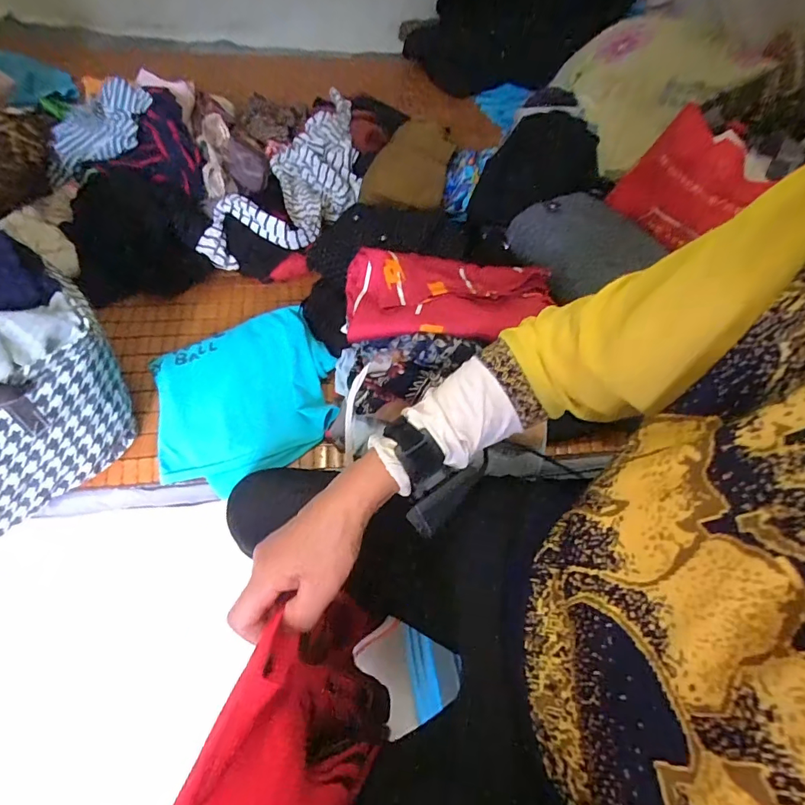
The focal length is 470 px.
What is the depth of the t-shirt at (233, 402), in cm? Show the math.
Edges: (156, 442), (334, 369)
Actual span ≈ 26.6 cm
Span in pixels = sqrt((334 - 156)^2 + (442 - 369)^2) = 192 px
Distance = focal length * actual span / span in pixels = 470 * 26.6 / 192 = 65.1 cm
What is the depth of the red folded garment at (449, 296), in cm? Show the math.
Edges: (345, 295), (551, 296)
Actual span ≈ 25.1 cm
Span in pixels = sqrt((551 - 345)^2 + (296 - 295)^2) = 206 px
Distance = focal length * actual span / span in pixels = 470 * 25.1 / 206 = 57.3 cm
